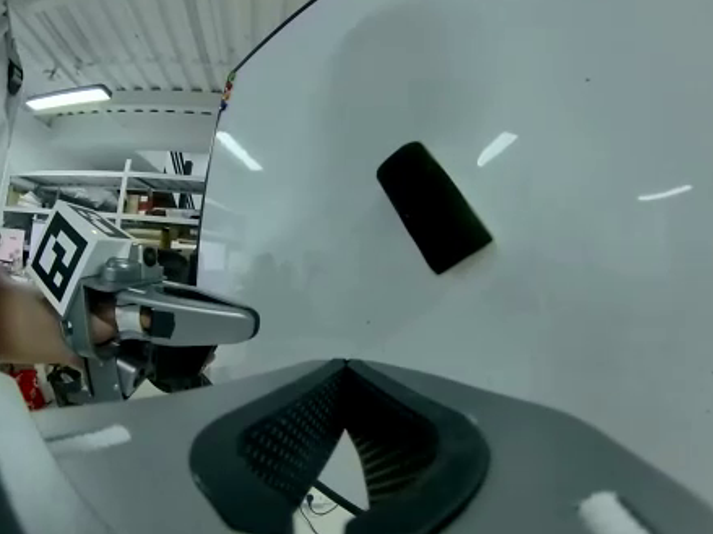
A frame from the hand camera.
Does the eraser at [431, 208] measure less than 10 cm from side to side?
Yes
